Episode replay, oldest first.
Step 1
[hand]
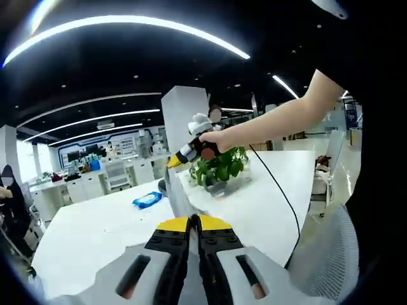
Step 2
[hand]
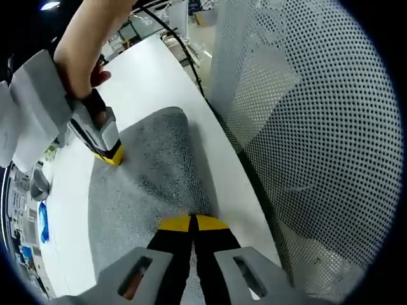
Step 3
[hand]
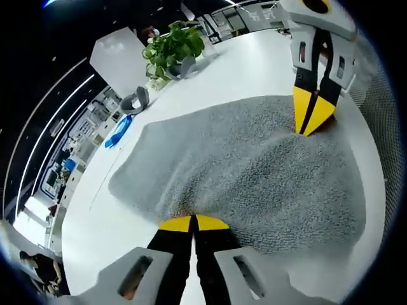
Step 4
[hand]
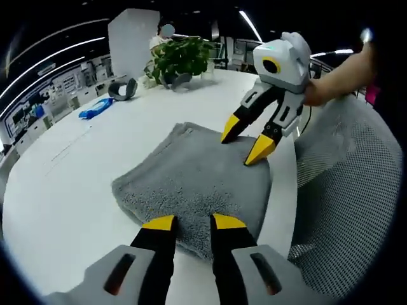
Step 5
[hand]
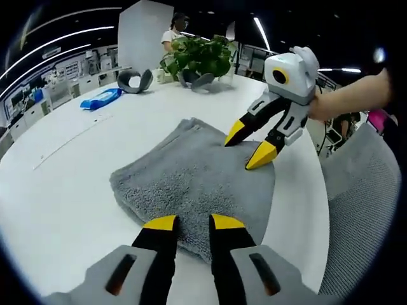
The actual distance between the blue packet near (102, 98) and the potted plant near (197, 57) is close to 44 centimetres.
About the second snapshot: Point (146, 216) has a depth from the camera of 12 centimetres.
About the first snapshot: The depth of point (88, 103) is 299 centimetres.
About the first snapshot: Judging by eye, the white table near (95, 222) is 50 centimetres from the camera.
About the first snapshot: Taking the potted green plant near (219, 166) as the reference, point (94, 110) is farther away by 277 centimetres.
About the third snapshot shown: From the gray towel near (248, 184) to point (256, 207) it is 2 centimetres.
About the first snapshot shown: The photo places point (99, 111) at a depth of 376 centimetres.
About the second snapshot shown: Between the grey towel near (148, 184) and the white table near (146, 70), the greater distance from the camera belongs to the white table.
